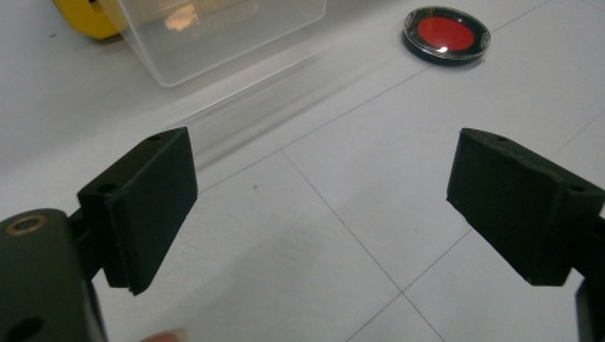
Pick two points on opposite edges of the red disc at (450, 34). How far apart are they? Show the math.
Actual size ≈ 3.9 cm
Edges: (418, 26), (472, 40)
Size in the image = √((472 − 418)² + (40 − 26)²) = 56 px
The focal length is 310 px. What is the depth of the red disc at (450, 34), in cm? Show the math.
Distance from the camera = focal length × actual size ÷ size in the image = 310 × 3.9 ÷ 56 = 21.6 cm
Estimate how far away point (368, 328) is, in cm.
12.6
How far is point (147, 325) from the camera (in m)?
0.12
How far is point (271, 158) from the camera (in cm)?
16.8
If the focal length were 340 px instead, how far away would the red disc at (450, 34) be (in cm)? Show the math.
Distance from the camera = focal length × actual size ÷ size in the image = 340 × 3.9 ÷ 56 = 23.7 cm
